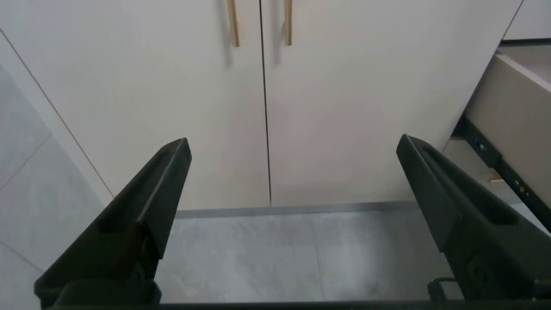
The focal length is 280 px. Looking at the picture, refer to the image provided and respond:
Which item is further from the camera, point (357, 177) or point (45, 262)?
point (357, 177)

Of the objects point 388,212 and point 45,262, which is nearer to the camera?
point 45,262

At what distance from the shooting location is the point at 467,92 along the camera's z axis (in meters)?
0.534

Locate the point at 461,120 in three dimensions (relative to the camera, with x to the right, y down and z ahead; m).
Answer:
(0.399, -0.078, 0.588)

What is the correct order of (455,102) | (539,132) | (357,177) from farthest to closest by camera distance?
(357,177) → (455,102) → (539,132)

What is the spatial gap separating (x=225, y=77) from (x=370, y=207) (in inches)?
25.03

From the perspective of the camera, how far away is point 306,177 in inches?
26.96

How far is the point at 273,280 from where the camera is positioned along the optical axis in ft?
2.446

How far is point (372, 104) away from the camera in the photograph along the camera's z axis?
1.776 ft

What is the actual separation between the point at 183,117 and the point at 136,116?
0.088 meters

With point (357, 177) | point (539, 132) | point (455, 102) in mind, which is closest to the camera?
point (539, 132)

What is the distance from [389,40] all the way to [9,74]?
0.628 metres

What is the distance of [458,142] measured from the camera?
2.050 feet

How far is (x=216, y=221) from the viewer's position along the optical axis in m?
0.865

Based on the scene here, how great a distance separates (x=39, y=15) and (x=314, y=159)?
1.774 ft

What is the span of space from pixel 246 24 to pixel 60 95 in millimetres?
352

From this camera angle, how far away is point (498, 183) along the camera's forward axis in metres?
0.704

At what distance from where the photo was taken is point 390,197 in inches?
30.07

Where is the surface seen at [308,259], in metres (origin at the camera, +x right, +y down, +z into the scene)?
(0.094, 0.293, 0.783)

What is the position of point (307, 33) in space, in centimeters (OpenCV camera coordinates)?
(5.1, -19.5, 43.7)

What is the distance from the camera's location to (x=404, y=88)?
0.519m

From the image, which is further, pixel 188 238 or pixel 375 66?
pixel 188 238

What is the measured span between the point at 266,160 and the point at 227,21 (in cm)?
30.7
